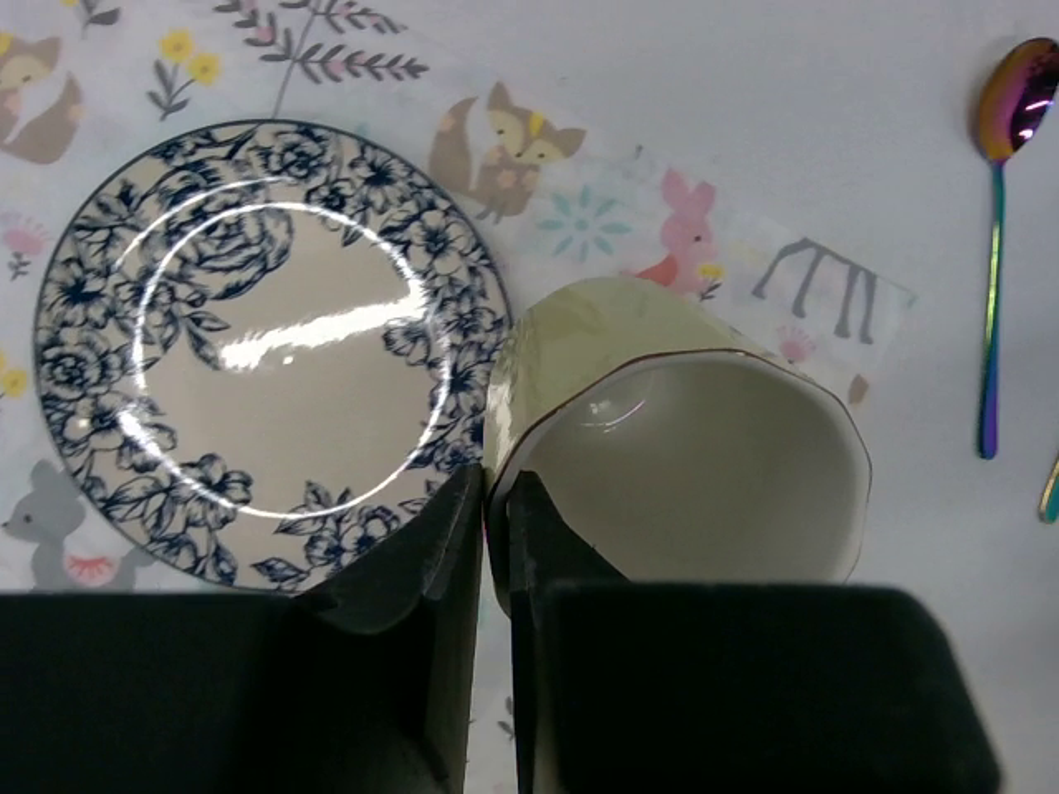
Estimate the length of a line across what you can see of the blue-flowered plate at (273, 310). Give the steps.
True span ≈ 21.3 cm
Edge pixels: (92, 502), (436, 187)
Span in pixels = √((436 − 92)² + (502 − 187)²) = 466 px
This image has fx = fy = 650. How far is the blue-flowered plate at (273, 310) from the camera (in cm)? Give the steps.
Depth = focal length × true span / span in pixels = 650 × 21.3 / 466 = 29.7 cm
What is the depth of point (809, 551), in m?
0.15
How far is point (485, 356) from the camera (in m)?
0.31
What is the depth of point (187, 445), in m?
0.31
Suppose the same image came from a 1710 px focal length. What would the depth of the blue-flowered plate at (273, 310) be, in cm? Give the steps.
Depth = focal length × true span / span in pixels = 1710 × 21.3 / 466 = 78.2 cm
